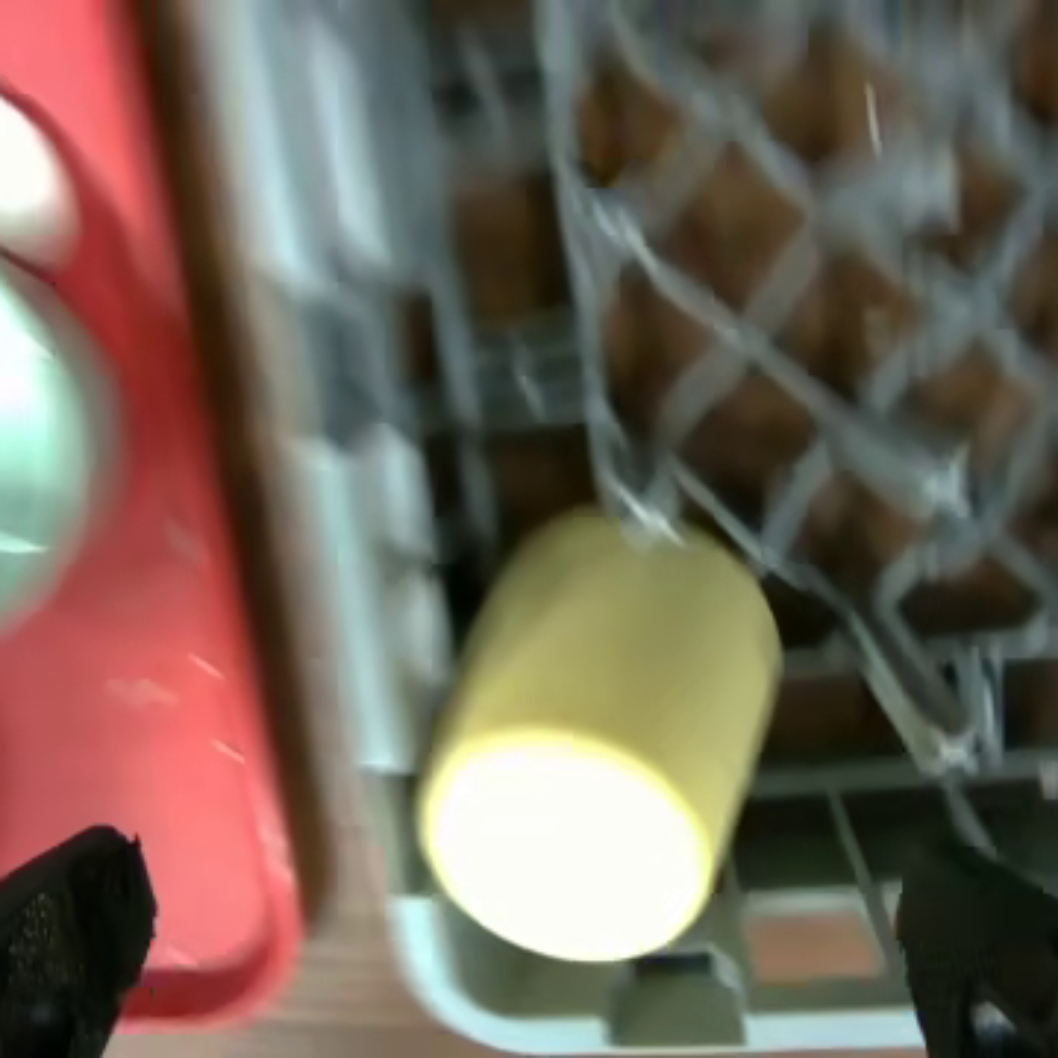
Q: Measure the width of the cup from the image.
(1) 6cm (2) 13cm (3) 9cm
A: 1
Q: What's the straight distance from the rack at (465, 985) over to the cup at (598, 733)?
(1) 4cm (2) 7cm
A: 2
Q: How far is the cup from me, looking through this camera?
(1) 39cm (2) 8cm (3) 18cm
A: 3
